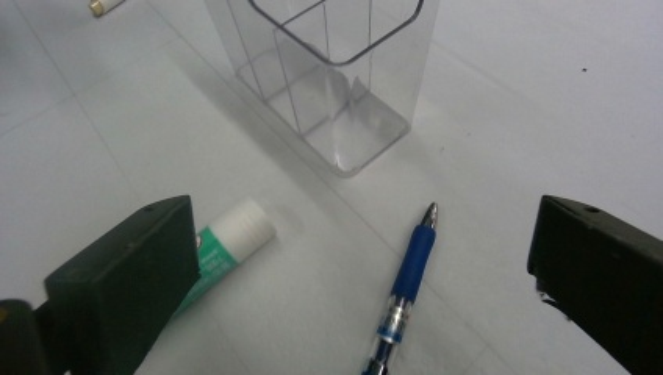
**is the surface at (302,80) closer than 0.2 meters to the camera
A: Yes
B: No**
A

**is the surface at (335,230) closer than 0.4 meters to the camera
A: No
B: Yes**
B

**is the surface at (573,210) closer than 0.04 meters to the camera
A: No
B: Yes**
A

**is the surface at (585,278) closer than 0.097 meters to the camera
A: No
B: Yes**
B

